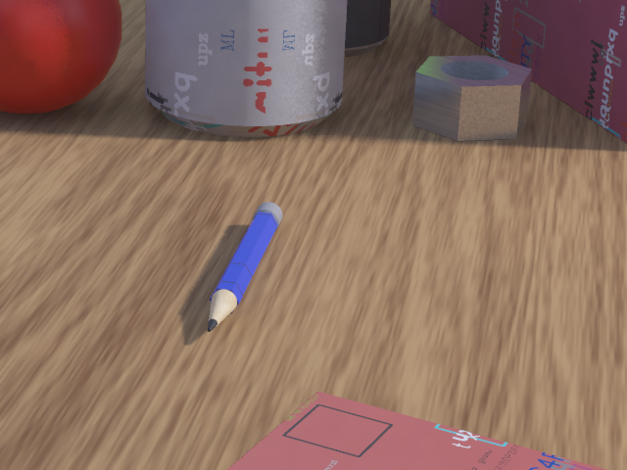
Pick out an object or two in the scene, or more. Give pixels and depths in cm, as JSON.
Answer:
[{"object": "pencil", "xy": [244, 262], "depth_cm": 48.3}]

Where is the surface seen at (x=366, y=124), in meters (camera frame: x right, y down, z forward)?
(0.019, -0.040, 0.629)

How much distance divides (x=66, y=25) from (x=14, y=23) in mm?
18

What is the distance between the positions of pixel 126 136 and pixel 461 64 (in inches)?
5.05

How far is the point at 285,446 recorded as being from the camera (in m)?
0.343

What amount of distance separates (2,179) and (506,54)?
0.241 m

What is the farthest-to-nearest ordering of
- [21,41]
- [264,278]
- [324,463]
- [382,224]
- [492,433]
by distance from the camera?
[21,41]
[382,224]
[264,278]
[492,433]
[324,463]

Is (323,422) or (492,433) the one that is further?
(492,433)

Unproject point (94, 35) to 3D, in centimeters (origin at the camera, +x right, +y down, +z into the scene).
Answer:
(-7.6, -6.9, 59.9)

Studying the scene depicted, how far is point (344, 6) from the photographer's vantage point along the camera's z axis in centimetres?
61.3

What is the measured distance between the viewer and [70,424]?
40.7 cm

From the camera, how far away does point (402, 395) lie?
0.429 metres

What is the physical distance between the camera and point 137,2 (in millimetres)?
779

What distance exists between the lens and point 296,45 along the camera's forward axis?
0.596m

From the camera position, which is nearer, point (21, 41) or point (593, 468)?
point (593, 468)

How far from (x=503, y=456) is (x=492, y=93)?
0.939 ft

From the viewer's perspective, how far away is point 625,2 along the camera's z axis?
613mm

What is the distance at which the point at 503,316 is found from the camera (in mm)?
476
